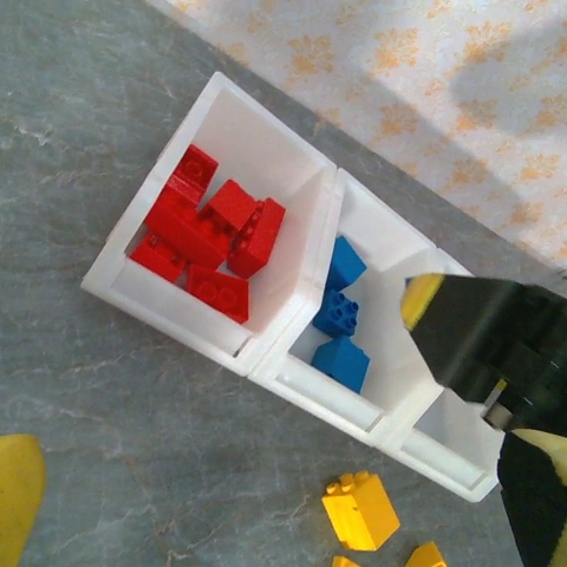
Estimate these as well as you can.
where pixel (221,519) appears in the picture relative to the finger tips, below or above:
Below.
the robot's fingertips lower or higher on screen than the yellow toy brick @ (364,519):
Higher.
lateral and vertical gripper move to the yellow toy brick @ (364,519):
Right 3 inches, then down 8 inches.
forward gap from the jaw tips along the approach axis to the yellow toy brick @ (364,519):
6 inches.
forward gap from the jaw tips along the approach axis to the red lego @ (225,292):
9 inches.
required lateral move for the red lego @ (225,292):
Left.
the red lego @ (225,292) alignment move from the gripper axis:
Left 1 inch, then down 3 inches.
